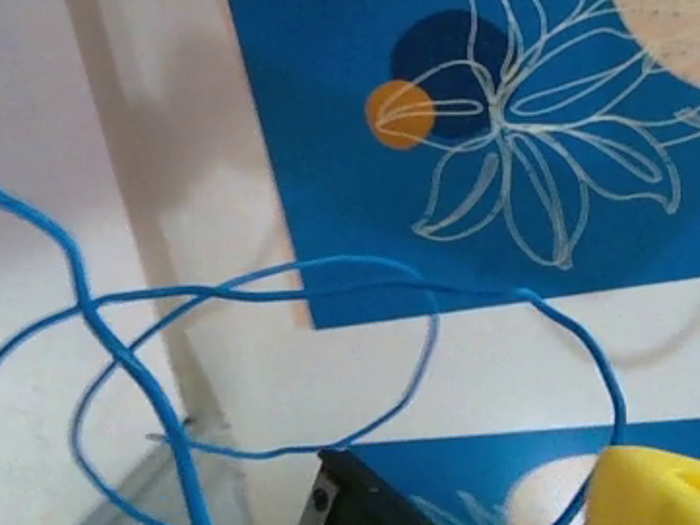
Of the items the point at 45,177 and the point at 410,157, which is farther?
the point at 410,157

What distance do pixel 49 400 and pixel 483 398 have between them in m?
0.397

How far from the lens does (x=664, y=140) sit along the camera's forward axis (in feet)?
2.118

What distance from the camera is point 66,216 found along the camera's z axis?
24.37 inches

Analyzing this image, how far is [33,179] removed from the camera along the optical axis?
1.919 ft

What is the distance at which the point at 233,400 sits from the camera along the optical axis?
0.820 m

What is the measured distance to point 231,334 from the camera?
796 mm

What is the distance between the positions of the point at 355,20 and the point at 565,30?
0.176 meters

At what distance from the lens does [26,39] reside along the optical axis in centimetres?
59.6

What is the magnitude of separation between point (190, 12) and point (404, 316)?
356mm

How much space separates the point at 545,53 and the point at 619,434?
0.345 metres

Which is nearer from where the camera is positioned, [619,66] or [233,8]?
[619,66]

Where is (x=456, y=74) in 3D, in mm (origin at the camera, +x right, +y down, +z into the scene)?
(91, -164, 668)

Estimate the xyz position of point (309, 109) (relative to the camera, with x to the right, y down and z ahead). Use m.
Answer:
(-0.039, -0.143, 0.706)

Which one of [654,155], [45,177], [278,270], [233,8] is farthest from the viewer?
[278,270]

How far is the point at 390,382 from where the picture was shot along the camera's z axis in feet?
2.521

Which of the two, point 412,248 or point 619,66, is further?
point 412,248

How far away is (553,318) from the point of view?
711mm

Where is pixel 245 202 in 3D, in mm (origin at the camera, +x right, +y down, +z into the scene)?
(-104, -60, 748)

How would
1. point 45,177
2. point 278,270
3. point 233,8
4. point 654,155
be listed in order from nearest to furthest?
point 45,177 → point 654,155 → point 233,8 → point 278,270

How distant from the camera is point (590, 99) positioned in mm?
649

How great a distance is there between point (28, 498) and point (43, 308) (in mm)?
140

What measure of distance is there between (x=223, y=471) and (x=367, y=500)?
65.8 centimetres
